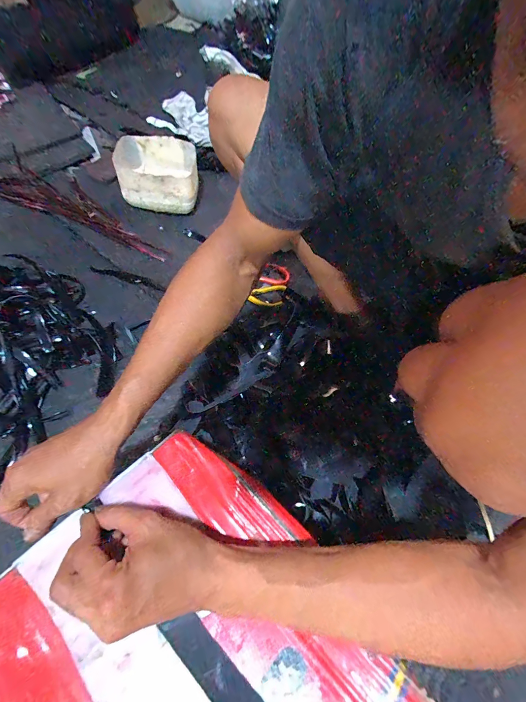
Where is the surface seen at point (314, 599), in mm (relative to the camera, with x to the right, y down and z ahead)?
(40, 194, 239)

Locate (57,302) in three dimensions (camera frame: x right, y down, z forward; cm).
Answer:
(-41.8, -9.9, 62.6)

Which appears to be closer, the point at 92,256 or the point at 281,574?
the point at 281,574

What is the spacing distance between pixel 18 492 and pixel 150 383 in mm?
142

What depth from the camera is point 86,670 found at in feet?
0.807

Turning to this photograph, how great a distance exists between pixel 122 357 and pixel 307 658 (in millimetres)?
539

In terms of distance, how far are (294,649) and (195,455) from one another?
188 millimetres

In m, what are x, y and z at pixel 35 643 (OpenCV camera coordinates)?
(-0.183, 0.235, 0.247)

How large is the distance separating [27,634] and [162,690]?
0.119 metres

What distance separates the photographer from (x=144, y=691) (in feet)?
0.807

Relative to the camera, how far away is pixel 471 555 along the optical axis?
0.808 feet

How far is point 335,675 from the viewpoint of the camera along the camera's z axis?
0.254 metres

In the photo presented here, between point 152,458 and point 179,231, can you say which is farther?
point 179,231

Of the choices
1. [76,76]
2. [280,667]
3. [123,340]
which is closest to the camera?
[280,667]

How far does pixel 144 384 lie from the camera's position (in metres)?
0.303

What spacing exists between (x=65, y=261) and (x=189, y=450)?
21.02 inches

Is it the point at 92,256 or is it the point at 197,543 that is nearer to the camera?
the point at 197,543

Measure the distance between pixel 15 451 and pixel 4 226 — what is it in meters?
0.429

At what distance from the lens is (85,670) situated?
9.67 inches

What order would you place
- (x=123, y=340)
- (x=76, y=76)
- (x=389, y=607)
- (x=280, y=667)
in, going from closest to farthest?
(x=389, y=607)
(x=280, y=667)
(x=123, y=340)
(x=76, y=76)

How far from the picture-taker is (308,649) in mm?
265

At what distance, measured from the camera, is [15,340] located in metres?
0.541

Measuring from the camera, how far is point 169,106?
858mm
